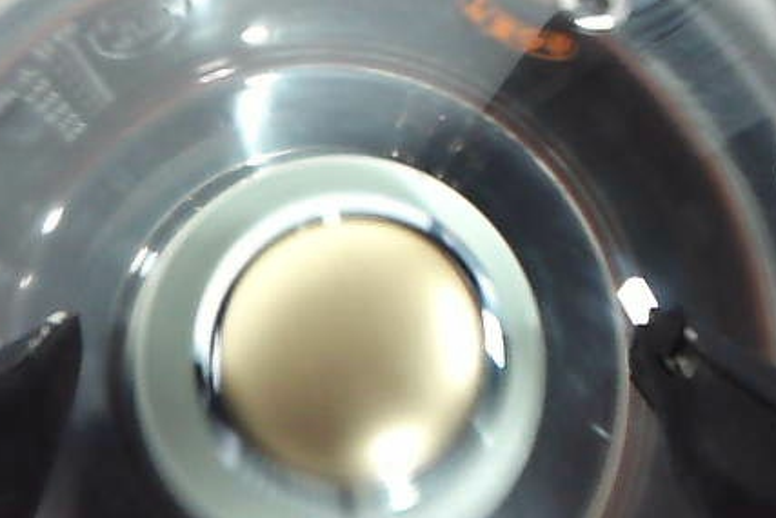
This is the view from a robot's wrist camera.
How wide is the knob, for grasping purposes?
Something like 4.1 centimetres.
